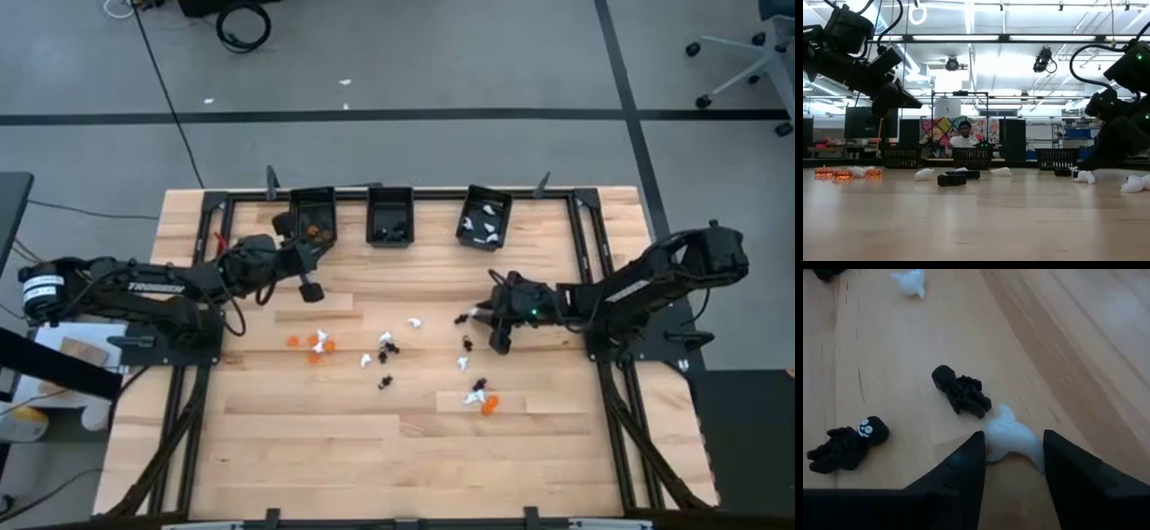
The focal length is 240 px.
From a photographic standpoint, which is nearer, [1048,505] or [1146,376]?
[1048,505]

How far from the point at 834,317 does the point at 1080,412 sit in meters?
0.174

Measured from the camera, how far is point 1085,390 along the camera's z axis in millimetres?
120

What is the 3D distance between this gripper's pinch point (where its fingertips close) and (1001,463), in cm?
1.1

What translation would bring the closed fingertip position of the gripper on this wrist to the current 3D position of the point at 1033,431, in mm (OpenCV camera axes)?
(11, -4, 4)

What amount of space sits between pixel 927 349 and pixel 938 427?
0.053 meters

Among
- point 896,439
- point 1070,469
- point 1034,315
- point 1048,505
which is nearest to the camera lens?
point 1070,469

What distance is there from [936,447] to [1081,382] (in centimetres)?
8.2

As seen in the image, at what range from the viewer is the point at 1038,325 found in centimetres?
14.7

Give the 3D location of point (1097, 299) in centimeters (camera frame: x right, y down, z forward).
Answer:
(8.1, -6.7, 15.3)

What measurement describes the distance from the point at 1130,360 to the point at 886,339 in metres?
0.148

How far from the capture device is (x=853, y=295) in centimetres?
18.1

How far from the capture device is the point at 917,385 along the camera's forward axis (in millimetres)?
133

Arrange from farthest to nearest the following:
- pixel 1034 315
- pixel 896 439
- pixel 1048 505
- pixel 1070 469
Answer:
pixel 1034 315 → pixel 896 439 → pixel 1048 505 → pixel 1070 469

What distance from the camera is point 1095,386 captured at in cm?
12.1

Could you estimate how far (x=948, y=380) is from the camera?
12.2 cm

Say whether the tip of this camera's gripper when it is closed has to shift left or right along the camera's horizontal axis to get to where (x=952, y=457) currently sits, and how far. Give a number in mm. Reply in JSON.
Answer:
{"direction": "left", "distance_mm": 25}

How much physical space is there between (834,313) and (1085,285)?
0.589 ft

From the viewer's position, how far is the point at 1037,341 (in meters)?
0.140

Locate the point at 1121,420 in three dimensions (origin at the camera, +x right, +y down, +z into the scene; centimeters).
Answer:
(7.1, 1.0, 11.0)

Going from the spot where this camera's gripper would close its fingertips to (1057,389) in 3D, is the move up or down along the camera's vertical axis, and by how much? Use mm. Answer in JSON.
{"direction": "up", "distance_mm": 24}

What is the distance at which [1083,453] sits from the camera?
7.9 centimetres

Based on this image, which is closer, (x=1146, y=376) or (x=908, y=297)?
(x=1146, y=376)

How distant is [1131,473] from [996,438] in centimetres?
6.1

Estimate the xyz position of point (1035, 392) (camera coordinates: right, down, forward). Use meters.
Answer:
(0.031, -0.004, 0.123)

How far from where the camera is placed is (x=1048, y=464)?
3.64 inches
